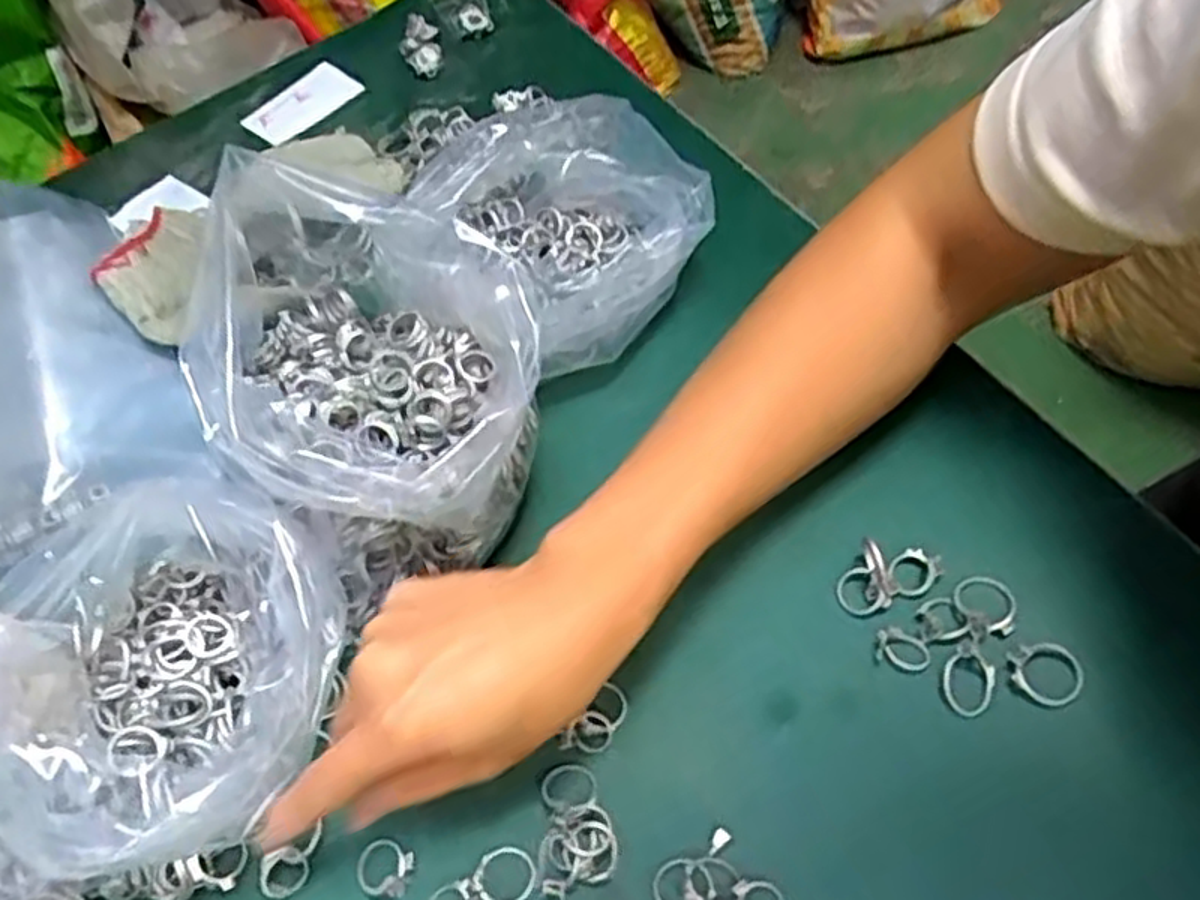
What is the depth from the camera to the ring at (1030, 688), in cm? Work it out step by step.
Opposite edges: (1009, 675), (1084, 675)
True size across the view ≈ 2.8 cm
Size in pixels = 1084 − 1009 = 75 px
Focal length ≈ 940 px
Distance from the camera = focal length × true size / size in pixels = 940 × 2.8 / 75 = 35.1 cm
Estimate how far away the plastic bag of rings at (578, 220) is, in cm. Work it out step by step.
Opposite edges: (457, 134), (621, 355)
True size across the view ≈ 14.1 cm
Size in pixels = √((621 − 457)² + (355 − 134)²) = 275 px
Distance from the camera = focal length × true size / size in pixels = 940 × 14.1 / 275 = 48.2 cm
